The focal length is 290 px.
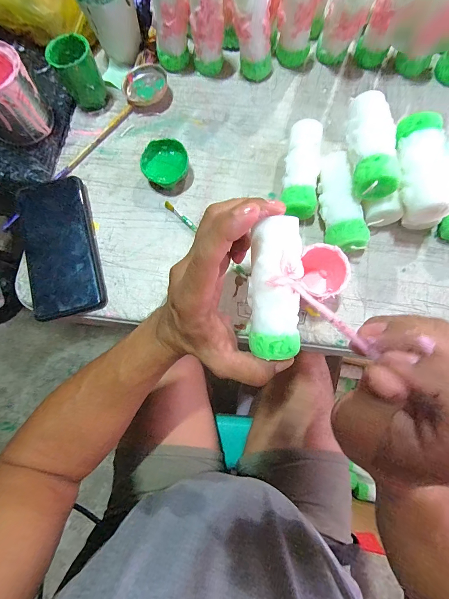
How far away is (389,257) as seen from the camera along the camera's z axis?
33.2 centimetres

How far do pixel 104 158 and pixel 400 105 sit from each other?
0.386 metres

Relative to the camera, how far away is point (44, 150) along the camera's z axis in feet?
1.168

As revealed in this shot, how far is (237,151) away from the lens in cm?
36.6

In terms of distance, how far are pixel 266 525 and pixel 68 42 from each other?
23.41 inches

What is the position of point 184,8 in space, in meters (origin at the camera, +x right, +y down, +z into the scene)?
(-0.046, -0.335, 0.335)

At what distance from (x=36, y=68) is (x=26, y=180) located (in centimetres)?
17.8

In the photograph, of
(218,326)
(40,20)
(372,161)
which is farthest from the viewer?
(40,20)

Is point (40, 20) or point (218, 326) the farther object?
point (40, 20)

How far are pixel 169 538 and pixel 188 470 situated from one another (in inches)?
9.84

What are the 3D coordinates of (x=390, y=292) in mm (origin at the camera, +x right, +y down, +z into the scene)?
(185, -8, 324)

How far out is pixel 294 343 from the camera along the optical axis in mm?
218

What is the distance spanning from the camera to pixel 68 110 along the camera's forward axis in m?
0.378

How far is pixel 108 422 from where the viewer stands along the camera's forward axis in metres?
0.307

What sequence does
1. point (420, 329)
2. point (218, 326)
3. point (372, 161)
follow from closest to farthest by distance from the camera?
point (420, 329), point (218, 326), point (372, 161)

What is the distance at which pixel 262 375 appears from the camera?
0.223 m

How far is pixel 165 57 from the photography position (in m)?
0.385

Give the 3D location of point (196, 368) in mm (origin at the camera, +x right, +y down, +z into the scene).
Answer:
(-55, 136, 568)

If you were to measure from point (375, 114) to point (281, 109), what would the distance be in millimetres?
132

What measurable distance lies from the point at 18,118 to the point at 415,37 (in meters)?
0.484

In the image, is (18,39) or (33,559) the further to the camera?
(18,39)

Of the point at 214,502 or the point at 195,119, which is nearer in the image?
the point at 214,502

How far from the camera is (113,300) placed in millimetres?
326
